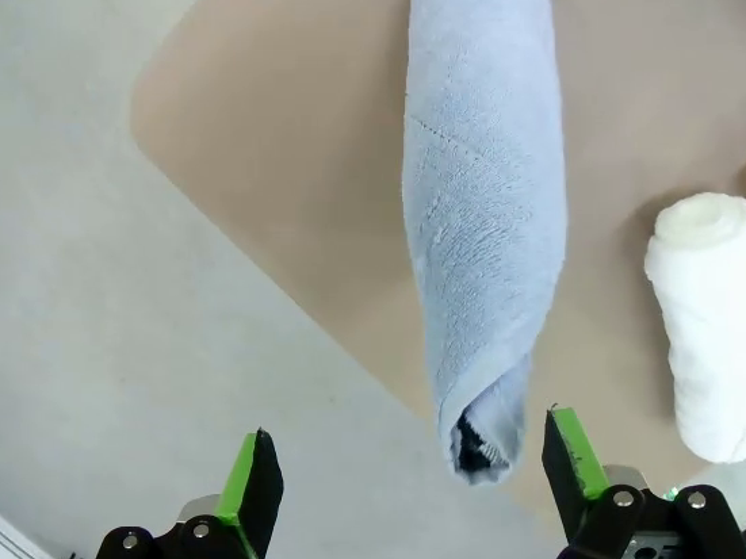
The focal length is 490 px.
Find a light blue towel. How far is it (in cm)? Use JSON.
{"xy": [485, 156], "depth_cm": 16.2}
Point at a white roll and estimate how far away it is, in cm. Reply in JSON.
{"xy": [707, 274], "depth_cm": 22.9}
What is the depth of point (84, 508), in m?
2.081
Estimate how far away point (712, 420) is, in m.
0.279
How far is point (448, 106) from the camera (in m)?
0.177
